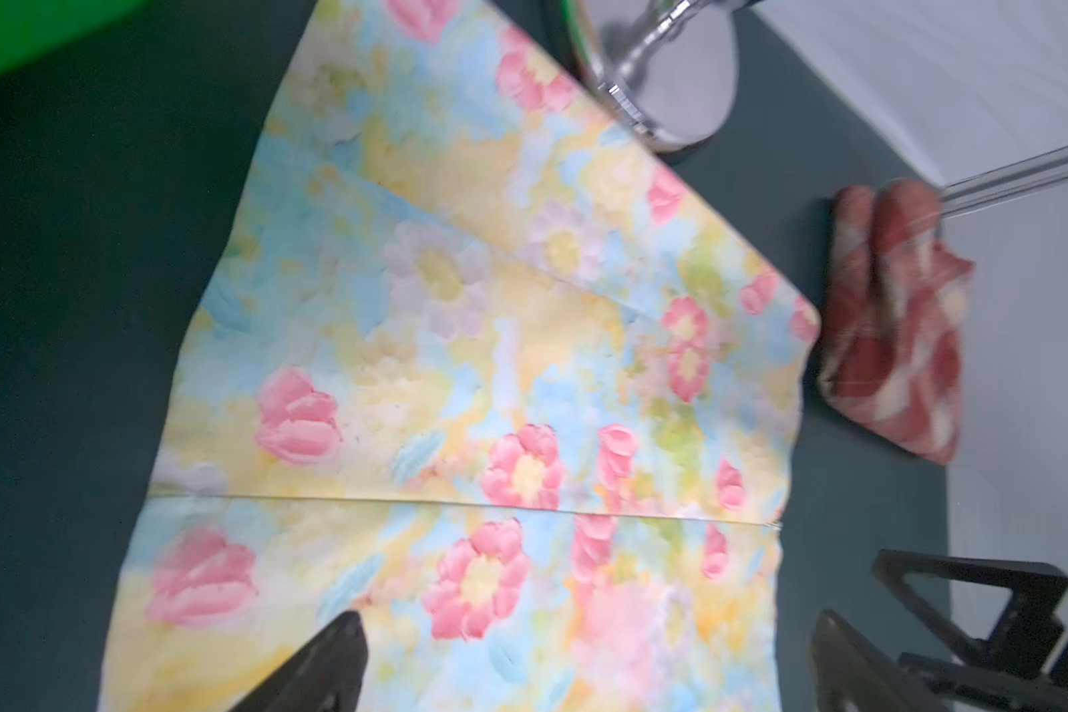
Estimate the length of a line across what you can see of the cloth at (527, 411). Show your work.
Physical span ≈ 38.2 cm
Endpoints: (171, 393), (796, 426)
Span in pixels = sqrt((796 - 171)^2 + (426 - 393)^2) = 626 px
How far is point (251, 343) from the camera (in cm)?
16.7
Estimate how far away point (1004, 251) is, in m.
0.565
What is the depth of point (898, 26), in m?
0.405
